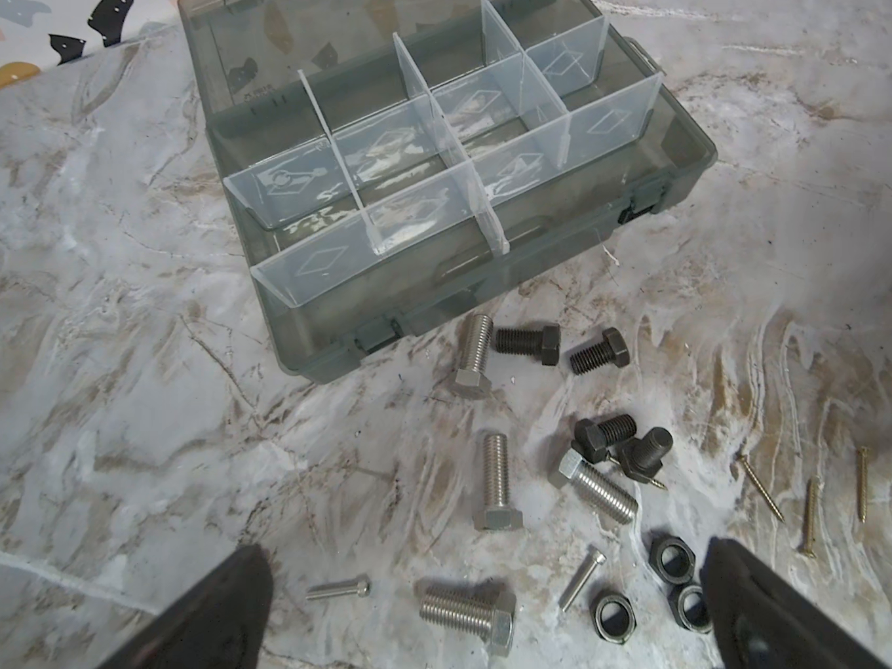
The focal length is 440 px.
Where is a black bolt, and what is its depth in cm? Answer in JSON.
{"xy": [512, 342], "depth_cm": 28.5}
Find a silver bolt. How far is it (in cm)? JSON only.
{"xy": [447, 609], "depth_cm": 23.3}
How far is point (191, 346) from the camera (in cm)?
30.5
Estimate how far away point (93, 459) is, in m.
0.28
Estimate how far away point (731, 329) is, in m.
0.29
